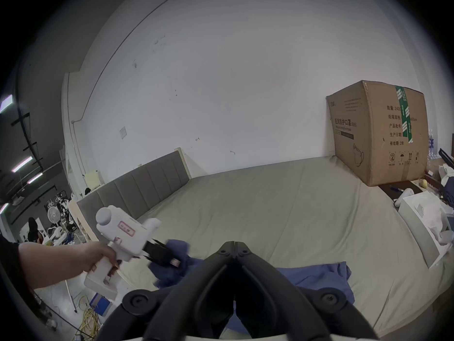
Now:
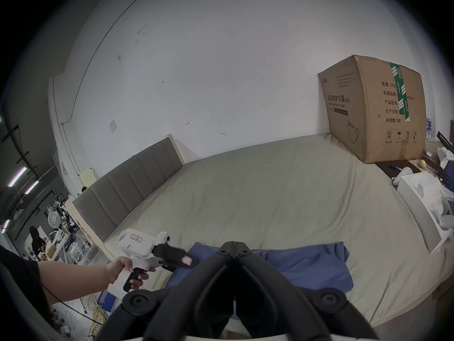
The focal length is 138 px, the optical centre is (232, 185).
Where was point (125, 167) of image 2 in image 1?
[133, 175]
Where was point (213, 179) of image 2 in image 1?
[221, 197]
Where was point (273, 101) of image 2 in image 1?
[282, 123]
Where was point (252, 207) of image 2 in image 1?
[259, 227]
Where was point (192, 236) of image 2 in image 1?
[199, 251]
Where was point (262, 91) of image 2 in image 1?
[272, 112]
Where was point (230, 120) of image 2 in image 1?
[239, 139]
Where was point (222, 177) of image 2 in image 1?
[229, 195]
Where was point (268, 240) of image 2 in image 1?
[275, 259]
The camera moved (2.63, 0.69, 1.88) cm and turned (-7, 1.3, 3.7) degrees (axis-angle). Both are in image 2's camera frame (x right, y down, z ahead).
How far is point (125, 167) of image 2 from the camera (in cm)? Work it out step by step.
In image 1: (133, 175)
Lens distortion: too large to triangulate
Estimated depth ~ 86.7 cm
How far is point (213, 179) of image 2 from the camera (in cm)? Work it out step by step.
In image 1: (221, 197)
Lens distortion: small
Without the rotation = (221, 197) rotated by (7, -1.3, -3.7) degrees = (218, 181)
Shift in x = 218 - 213 = 5 px, too small to triangulate
Estimated depth ~ 81.7 cm
